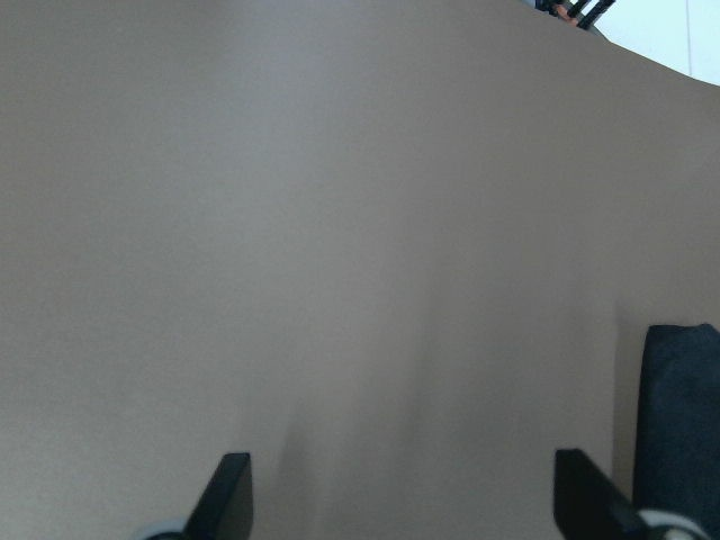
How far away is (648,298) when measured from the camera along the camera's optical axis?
0.276m

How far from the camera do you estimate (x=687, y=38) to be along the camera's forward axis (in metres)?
0.490

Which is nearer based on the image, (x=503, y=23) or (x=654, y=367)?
(x=654, y=367)

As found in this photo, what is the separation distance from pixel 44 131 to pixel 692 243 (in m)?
0.339

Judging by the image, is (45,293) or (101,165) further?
(101,165)

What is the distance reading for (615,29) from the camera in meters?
0.461

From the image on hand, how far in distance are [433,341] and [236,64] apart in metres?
0.166

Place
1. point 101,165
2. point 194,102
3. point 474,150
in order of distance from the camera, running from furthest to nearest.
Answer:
point 474,150, point 194,102, point 101,165

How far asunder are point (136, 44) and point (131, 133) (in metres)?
0.050

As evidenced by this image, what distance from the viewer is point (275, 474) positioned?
0.188 m

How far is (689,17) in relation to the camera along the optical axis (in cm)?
50.5

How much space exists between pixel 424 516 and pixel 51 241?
0.584ft

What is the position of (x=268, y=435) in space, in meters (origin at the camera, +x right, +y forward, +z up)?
(-0.034, 0.193, -0.060)

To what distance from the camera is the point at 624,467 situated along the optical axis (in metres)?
0.230

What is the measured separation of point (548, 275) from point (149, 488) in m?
0.201

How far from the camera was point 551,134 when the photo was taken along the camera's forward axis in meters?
0.302

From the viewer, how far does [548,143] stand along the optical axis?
299 mm

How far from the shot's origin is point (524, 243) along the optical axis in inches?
10.56

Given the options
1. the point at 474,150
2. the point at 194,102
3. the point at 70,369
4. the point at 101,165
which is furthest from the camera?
the point at 474,150

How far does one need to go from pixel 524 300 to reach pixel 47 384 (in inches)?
7.99

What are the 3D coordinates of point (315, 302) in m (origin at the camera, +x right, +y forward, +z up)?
(-0.019, 0.223, -0.012)

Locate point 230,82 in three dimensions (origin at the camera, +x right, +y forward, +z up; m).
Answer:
(-0.063, 0.255, 0.093)
